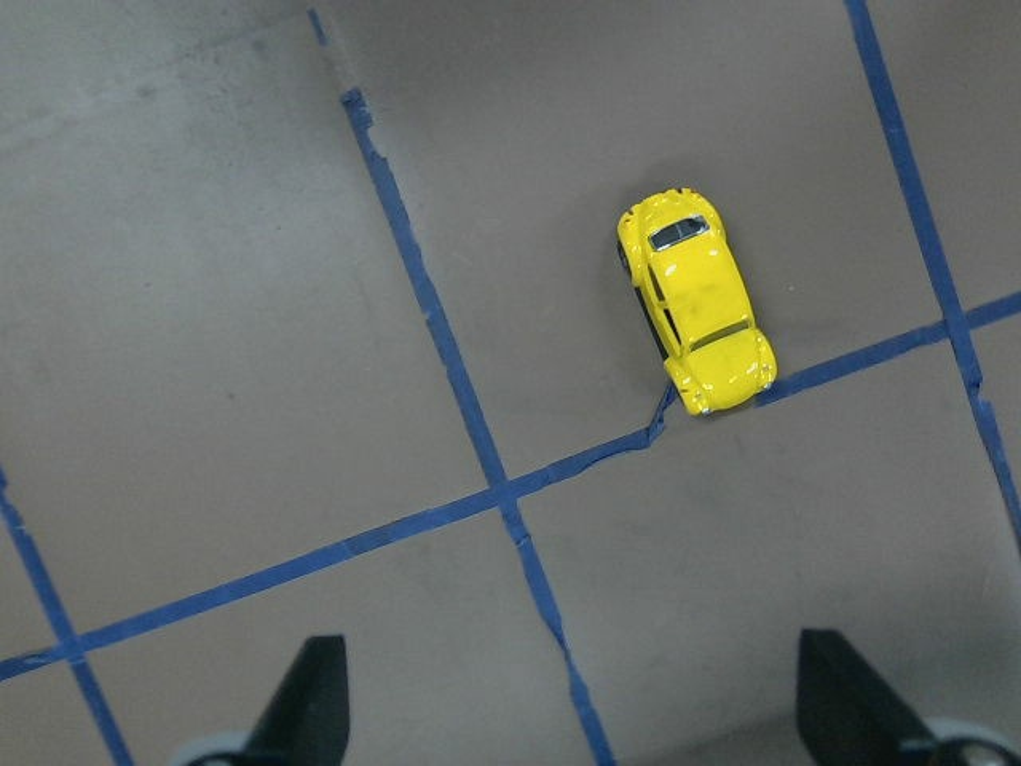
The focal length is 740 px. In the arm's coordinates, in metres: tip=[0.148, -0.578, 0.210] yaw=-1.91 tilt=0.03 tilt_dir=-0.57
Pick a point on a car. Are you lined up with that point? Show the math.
Car: pixel (675, 256)
Spot straight below the gripper: (536, 470)
Offset right in the image ≈ 0.062 m
Offset up in the image ≈ 0.104 m
Image right, in the arm's axes = (cos(yaw), sin(yaw)) = (cos(-1.91), sin(-1.91)) = (-0.333, -0.943)
Image up, in the arm's axes = (-sin(yaw), cos(yaw)) = (0.943, -0.333)
Move = offset right * image right + offset up * image up = 0.062 * (-0.333, -0.943) + 0.104 * (0.943, -0.333) = (0.077, -0.093) m
Target = tip + move = (0.148, -0.578) + (0.077, -0.093) = (0.225, -0.671) m
Length of the move = sqrt(0.077^2 + (-0.093)^2) = 0.121 m
Lined up (within 0.02 m)? 0.121 >= 0.02, so no
